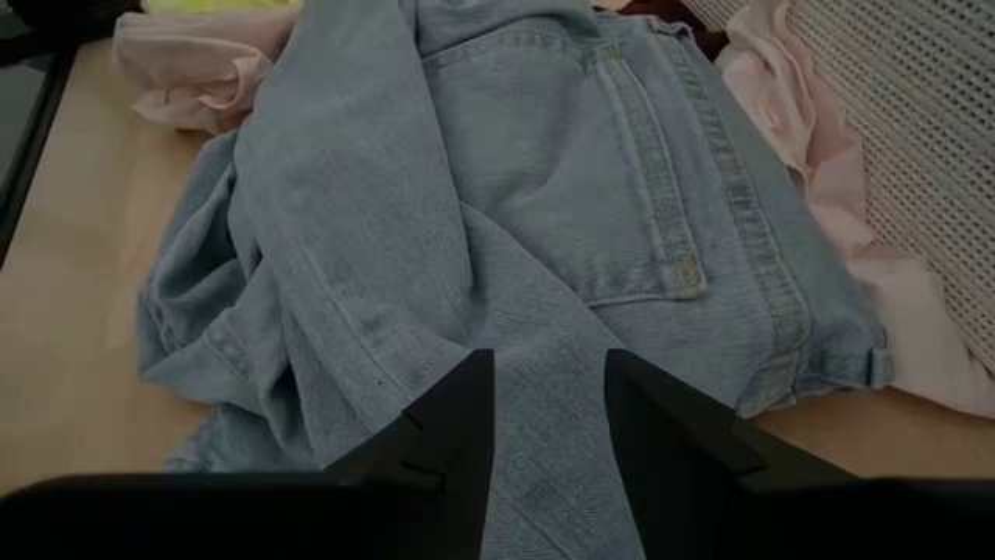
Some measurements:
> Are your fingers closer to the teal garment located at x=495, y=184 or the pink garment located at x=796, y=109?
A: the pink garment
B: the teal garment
B
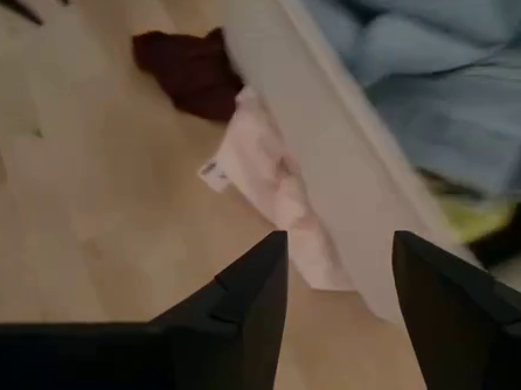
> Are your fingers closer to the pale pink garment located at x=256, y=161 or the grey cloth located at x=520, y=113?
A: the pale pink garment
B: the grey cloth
B
